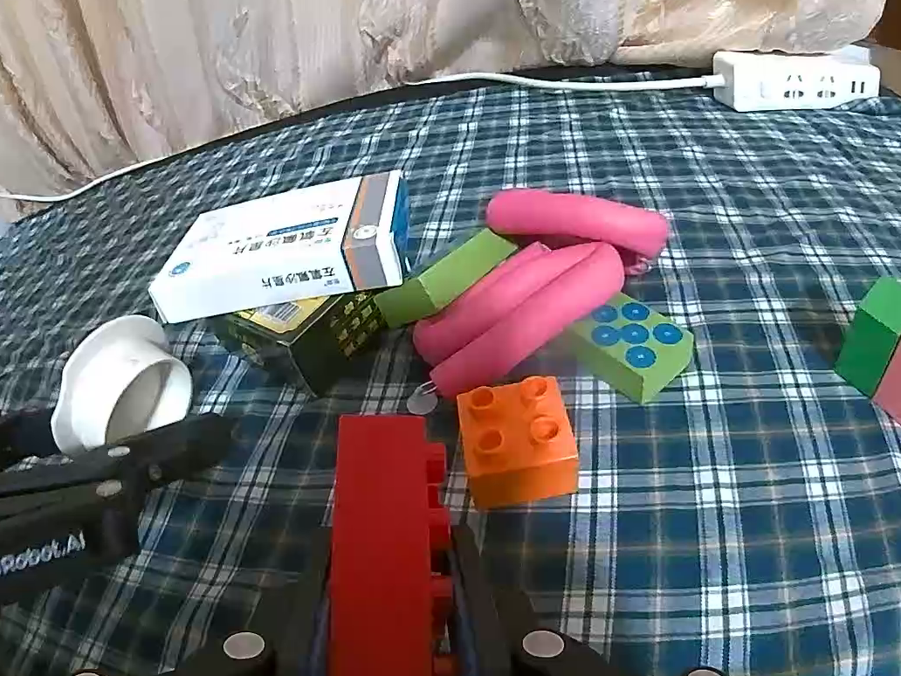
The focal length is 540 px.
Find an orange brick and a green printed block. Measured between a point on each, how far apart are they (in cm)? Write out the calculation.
Orange brick: pixel (519, 440), depth ≈ 14.9 cm
Green printed block: pixel (630, 345), depth ≈ 16.5 cm
Difference in the image plane ≈ 5.2 cm
Depth difference = 16.5 − 14.9 = 1.6 cm
Straight-line distance = √(difference in the image plane² + depth difference²) = √(5.2² + 1.6²) = 5.4 cm
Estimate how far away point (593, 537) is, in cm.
14.2
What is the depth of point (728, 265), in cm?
19.9
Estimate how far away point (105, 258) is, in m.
0.392
